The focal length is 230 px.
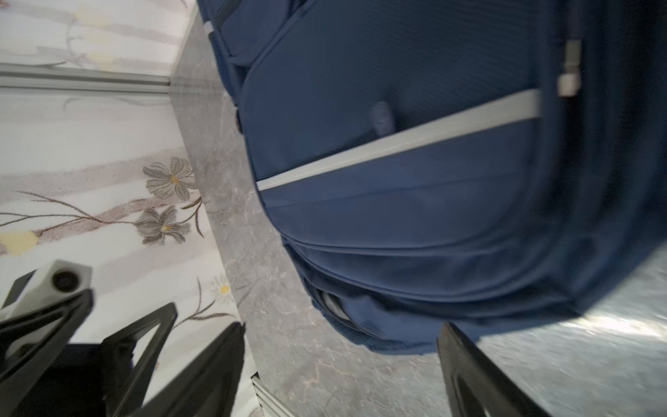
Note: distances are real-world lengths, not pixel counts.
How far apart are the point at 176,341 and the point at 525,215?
0.72 m

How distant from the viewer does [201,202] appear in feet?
1.96

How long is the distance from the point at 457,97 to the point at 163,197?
638mm

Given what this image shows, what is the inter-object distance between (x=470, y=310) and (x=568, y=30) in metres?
0.12

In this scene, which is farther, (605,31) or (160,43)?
(160,43)

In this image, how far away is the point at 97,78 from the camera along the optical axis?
18.20 inches

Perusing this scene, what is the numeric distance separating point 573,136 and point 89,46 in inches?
25.32

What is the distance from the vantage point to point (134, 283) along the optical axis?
51.0cm

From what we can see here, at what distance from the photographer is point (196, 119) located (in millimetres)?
438

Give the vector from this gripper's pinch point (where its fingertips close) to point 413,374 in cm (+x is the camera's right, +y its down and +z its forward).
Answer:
(7.9, 11.0, 14.1)

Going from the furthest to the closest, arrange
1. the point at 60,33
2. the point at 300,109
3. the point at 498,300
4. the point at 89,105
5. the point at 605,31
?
the point at 89,105, the point at 60,33, the point at 300,109, the point at 498,300, the point at 605,31

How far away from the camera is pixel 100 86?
1.548ft

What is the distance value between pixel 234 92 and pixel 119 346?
0.24 meters

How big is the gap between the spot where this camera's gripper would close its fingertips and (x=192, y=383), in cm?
5.0

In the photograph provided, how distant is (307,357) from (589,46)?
44.6 centimetres

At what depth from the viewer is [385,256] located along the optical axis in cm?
15.5

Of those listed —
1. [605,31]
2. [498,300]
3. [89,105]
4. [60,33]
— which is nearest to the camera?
[605,31]

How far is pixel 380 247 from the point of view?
14.8 cm

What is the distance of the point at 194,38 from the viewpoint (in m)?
0.36

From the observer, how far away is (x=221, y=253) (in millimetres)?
557

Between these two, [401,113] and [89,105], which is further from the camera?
[89,105]

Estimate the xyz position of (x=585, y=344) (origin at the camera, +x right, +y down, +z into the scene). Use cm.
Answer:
(14.6, 7.6, 13.6)

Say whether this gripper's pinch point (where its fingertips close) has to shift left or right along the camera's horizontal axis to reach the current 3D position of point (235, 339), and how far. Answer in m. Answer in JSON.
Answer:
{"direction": "left", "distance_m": 0.039}

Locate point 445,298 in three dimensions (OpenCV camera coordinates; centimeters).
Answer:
(6.1, 4.9, 13.0)

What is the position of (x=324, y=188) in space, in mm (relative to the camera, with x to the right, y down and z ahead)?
(-7, -11, 168)

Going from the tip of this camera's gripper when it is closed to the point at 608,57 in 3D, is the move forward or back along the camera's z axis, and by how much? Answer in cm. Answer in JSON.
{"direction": "back", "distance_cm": 1.8}

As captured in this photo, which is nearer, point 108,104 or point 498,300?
point 498,300
